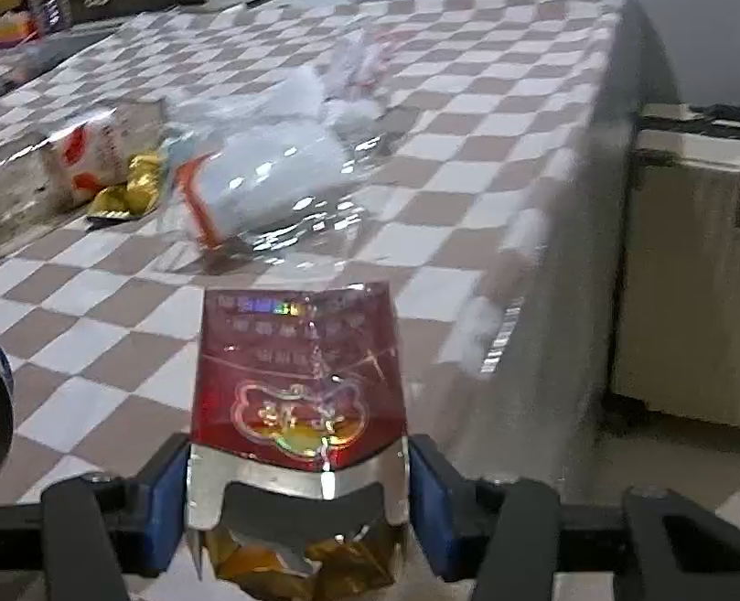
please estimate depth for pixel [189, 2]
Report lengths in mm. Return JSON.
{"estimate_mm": 935}

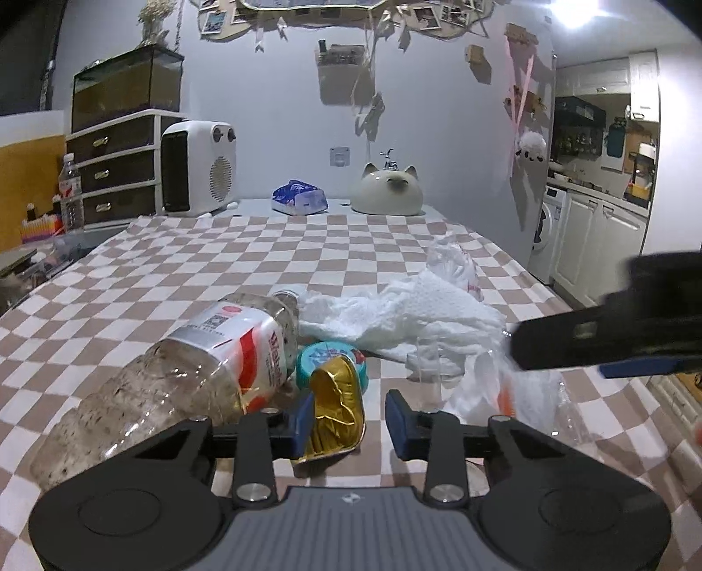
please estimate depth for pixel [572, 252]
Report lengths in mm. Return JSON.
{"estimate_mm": 2025}

